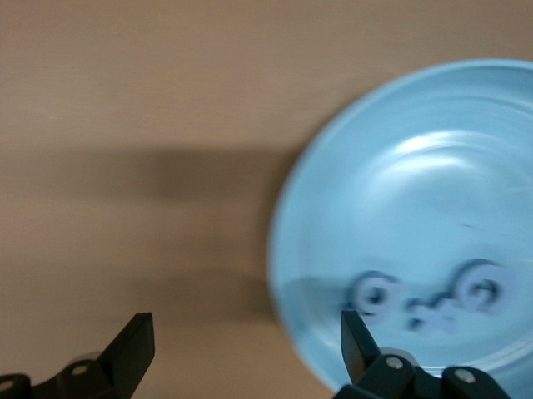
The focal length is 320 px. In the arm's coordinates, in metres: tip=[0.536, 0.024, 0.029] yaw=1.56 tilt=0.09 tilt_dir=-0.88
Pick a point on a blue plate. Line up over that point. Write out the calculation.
Blue plate: pixel (402, 226)
Spot straight below the gripper: (253, 288)
Gap right in the picture ≈ 0.086 m
Gap up in the picture ≈ 0.041 m
Picture right, in the arm's axes = (cos(yaw), sin(yaw)) = (cos(1.56), sin(1.56)) = (0.011, 1.000)
Picture up, in the arm's axes = (-sin(yaw), cos(yaw)) = (-1.000, 0.011)
Move = gap right × picture right + gap up × picture up = 0.086 × (0.011, 1.000) + 0.041 × (-1.000, 0.011) = (-0.040, 0.086) m
Goal = tip + move = (0.536, 0.024) + (-0.040, 0.086) = (0.496, 0.110) m
Distance to move = √((-0.040)² + 0.086²) = 0.095 m
Lined up before the move (within 0.02 m)? 0.095 ≥ 0.02, so no
